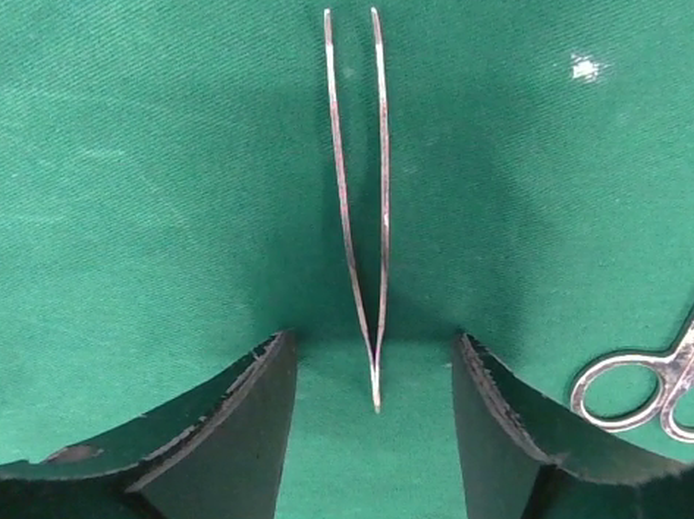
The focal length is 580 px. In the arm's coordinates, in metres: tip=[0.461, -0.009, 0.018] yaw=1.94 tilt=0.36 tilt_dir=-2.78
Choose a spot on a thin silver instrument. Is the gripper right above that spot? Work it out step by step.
Thin silver instrument: at (373, 343)
Going straight down, the gripper lands at: (375, 344)
Gap right in the picture ≈ -0.001 m
Gap up in the picture ≈ 0.000 m
Picture right, in the arm's axes = (cos(yaw), sin(yaw)) = (cos(1.94), sin(1.94)) = (-0.361, 0.933)
Picture up, in the arm's axes = (-sin(yaw), cos(yaw)) = (-0.933, -0.361)
Move = gap right × picture right + gap up × picture up = -0.001 × (-0.361, 0.933) + 0.000 × (-0.933, -0.361) = (0.000, -0.001) m
New position = tip + move = (0.461, -0.009) + (0.000, -0.001) = (0.461, -0.010) m
Distance to move = √(0.000² + (-0.001)²) = 0.001 m
Lined up (within 0.02 m)? 0.001 < 0.02, so yes
